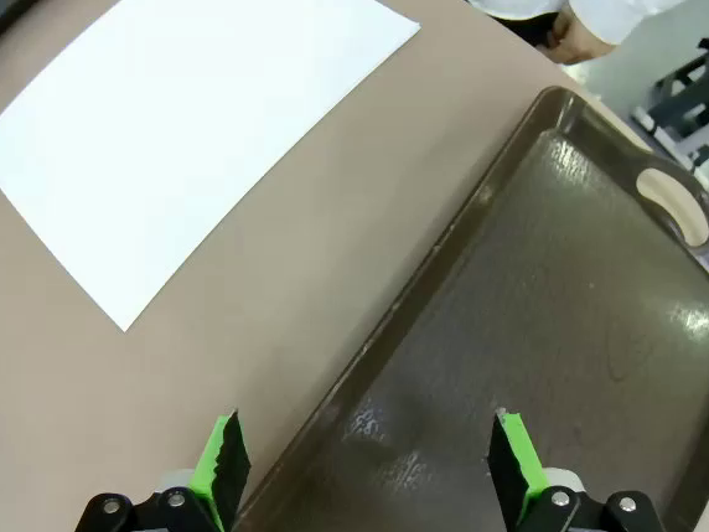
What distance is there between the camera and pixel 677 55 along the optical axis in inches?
67.07

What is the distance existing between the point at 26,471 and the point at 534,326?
34.1cm

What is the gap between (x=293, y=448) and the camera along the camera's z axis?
21.3 cm

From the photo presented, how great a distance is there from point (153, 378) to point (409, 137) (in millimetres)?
220

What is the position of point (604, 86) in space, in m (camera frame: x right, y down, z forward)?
(1.011, -0.748, 1.530)

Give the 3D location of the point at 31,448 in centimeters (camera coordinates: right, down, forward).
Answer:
(-20.4, 11.1, 21.1)

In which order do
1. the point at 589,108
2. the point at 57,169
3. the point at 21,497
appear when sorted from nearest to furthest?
1. the point at 21,497
2. the point at 57,169
3. the point at 589,108

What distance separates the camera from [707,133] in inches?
50.53

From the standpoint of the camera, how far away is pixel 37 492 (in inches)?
8.06

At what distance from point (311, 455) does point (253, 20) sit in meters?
0.300

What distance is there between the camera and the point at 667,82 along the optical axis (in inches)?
60.53

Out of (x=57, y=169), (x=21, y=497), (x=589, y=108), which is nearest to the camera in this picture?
(x=21, y=497)

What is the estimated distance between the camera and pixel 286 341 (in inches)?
9.79

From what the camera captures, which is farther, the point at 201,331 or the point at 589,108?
the point at 589,108

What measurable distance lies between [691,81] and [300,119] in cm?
208.9

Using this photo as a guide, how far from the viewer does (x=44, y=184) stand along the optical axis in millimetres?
250

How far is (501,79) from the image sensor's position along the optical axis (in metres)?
0.312

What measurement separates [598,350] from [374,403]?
157 millimetres

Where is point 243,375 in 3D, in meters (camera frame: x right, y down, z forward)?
(-0.063, 0.061, 0.241)

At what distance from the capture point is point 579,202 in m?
0.290

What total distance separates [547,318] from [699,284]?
6.53 inches

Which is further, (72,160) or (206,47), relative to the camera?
(206,47)

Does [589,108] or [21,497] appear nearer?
[21,497]
